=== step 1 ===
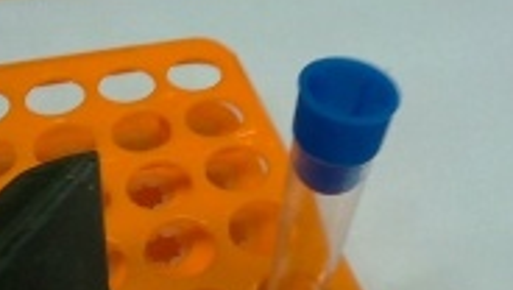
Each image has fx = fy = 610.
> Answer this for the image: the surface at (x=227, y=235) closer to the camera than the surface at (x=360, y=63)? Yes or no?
No.
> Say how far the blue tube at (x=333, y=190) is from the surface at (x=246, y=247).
2.4 inches.
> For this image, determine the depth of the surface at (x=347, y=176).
4.1 inches.
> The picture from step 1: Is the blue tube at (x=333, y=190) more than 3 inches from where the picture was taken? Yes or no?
Yes.
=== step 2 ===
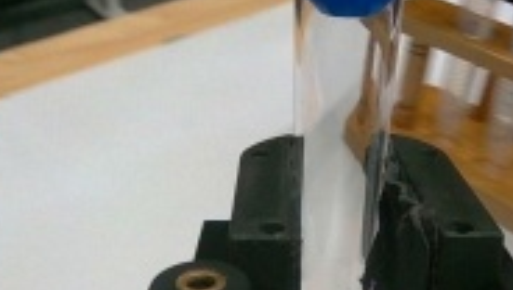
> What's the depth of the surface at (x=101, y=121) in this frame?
14.7 inches.
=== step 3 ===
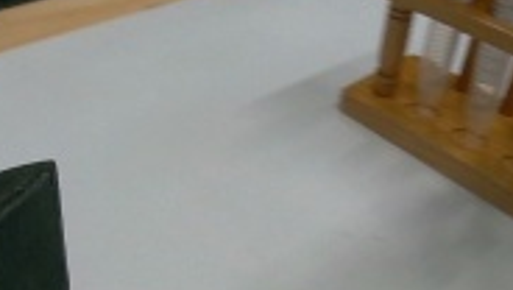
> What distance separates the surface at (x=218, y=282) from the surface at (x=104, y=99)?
5.9 inches.
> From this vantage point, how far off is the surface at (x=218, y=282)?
9.9 inches.
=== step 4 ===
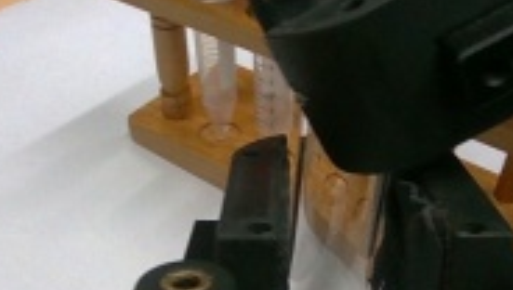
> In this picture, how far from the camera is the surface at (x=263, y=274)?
3.0 inches.
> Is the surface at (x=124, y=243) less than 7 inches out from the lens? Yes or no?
No.
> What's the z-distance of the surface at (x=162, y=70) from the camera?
10.7 inches.
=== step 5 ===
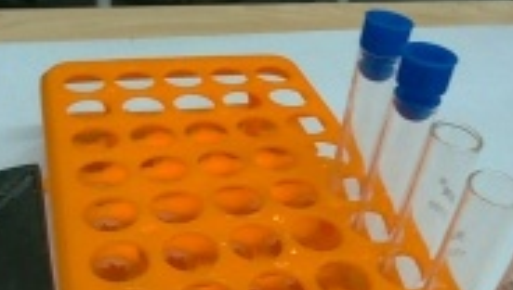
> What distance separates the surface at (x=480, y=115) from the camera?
15.5 inches.
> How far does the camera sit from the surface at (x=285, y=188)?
9.1 inches.
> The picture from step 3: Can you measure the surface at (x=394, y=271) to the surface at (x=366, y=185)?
2.2 inches.
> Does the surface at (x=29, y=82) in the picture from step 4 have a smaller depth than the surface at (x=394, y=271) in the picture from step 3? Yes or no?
No.
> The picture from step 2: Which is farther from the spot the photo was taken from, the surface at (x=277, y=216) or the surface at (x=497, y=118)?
The surface at (x=497, y=118).
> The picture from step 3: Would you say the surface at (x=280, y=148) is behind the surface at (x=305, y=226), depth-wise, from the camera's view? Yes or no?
Yes.
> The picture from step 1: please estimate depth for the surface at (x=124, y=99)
8.3 inches.
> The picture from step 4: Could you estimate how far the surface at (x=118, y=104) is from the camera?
12.8 inches.
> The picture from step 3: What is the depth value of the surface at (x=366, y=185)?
11.9 inches.
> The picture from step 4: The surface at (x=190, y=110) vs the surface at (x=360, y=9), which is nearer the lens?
The surface at (x=360, y=9).
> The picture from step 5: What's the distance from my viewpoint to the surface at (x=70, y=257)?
7.4 inches.
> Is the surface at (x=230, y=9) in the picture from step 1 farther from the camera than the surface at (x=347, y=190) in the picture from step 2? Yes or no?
Yes.
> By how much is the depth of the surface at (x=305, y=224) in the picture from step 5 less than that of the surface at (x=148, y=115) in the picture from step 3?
5.0 inches.
